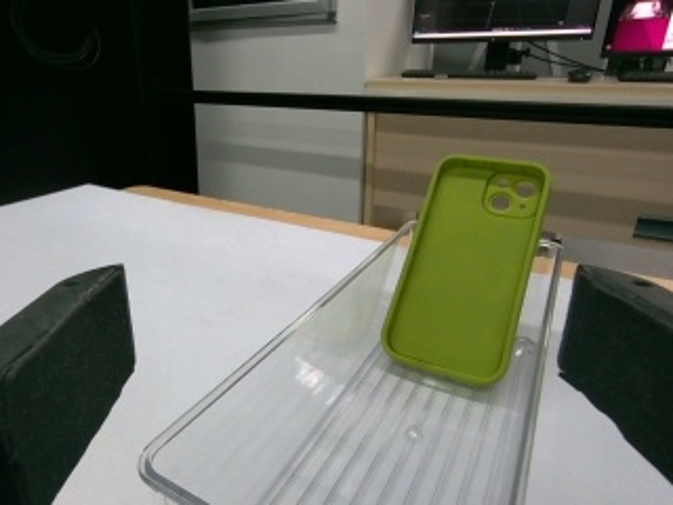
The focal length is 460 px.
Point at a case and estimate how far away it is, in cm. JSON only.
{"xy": [470, 270], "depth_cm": 29.3}
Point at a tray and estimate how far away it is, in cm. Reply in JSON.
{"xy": [322, 432], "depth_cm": 23.4}
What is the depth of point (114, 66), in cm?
157.5
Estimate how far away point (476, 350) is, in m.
0.27
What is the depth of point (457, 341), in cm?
27.5
